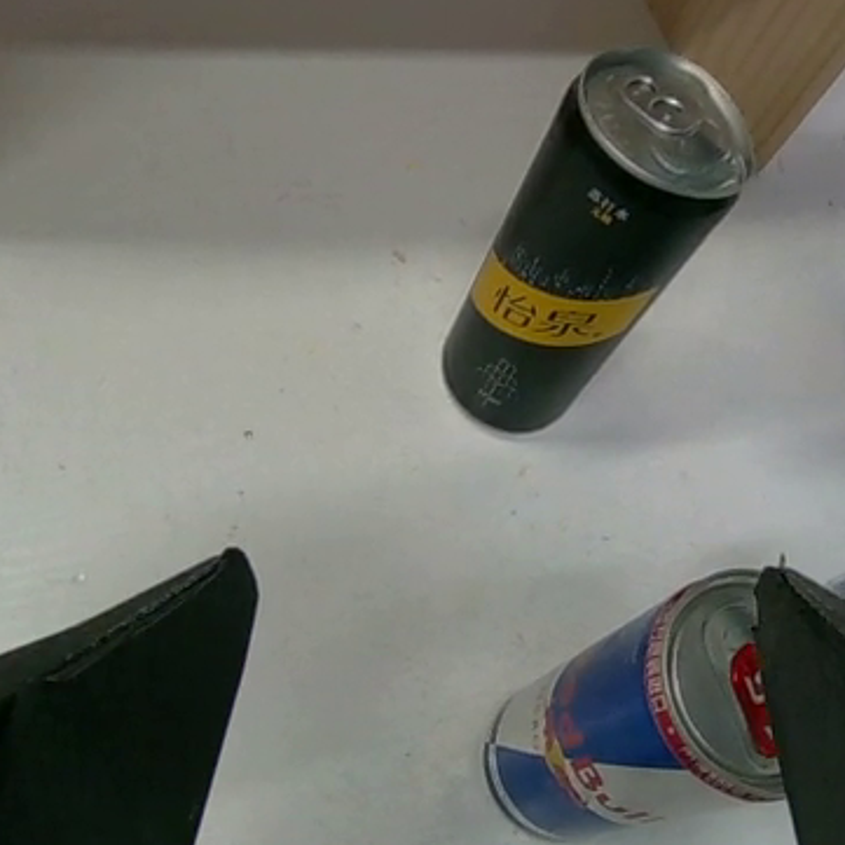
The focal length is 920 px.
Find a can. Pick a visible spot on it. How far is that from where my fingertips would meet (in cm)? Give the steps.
Where the fingertips would meet: pixel (500, 583), depth ≈ 14.9 cm
Can: pixel (642, 165), depth ≈ 24.5 cm
Ahead = object depth − fingertip depth = 24.5 − 14.9 = 9.6 cm
Right of the fingertips ≈ 3.4 cm
Down from the fingertips ≈ -10.1 cm
Distance = √(ahead² + right² + down²) = √(9.6² + 3.4² + (-10.1)²) = 14.3 cm
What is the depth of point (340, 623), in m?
0.31
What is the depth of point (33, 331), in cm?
31.6
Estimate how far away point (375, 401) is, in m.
0.35
